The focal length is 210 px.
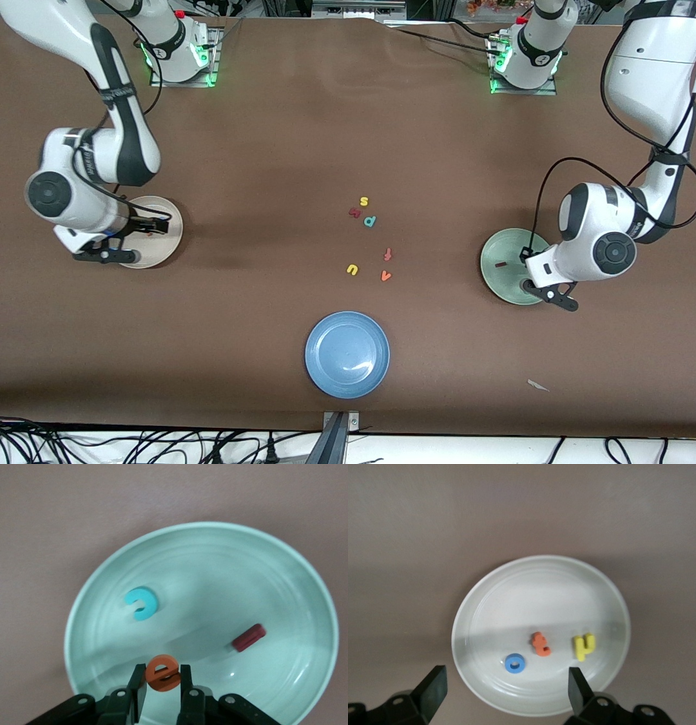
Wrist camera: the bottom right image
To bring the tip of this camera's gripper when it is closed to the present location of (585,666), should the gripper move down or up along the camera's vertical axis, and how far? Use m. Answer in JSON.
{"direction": "down", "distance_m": 0.031}

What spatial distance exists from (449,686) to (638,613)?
256mm

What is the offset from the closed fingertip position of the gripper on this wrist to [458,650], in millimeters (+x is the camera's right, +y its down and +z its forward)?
(-62, 2, 71)

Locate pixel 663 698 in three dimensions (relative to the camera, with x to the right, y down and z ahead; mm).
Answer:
(200, 147, 297)

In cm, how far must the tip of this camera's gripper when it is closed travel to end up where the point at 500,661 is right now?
10.0

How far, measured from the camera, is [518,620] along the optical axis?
24.7 centimetres

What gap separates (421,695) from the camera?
11.3cm

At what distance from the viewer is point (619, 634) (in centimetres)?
24.3

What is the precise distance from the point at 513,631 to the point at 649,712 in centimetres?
17.1

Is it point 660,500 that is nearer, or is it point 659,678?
point 660,500

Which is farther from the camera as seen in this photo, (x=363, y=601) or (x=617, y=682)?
(x=617, y=682)

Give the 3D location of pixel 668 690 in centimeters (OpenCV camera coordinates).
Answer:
(20.4, 13.5, 29.5)

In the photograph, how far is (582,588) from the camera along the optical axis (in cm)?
23.9

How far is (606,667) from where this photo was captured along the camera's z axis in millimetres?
256

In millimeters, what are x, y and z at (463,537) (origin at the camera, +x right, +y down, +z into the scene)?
(-62, -61, 221)

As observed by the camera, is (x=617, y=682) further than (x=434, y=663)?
Yes

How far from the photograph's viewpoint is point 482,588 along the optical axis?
0.219 m

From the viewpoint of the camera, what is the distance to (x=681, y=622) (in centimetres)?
26.7

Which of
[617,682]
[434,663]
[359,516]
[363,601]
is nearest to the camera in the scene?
[359,516]

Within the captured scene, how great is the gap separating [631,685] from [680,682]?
0.232ft

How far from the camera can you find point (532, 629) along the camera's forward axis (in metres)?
0.252

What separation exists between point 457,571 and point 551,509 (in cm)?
12.1

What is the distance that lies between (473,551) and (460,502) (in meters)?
0.050

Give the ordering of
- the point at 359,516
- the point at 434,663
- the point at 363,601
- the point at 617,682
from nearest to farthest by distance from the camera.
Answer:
1. the point at 359,516
2. the point at 363,601
3. the point at 434,663
4. the point at 617,682

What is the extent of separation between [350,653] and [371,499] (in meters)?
0.177

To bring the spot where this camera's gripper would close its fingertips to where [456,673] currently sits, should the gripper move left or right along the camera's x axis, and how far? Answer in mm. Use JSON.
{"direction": "left", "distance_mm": 74}

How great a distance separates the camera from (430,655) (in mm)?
255
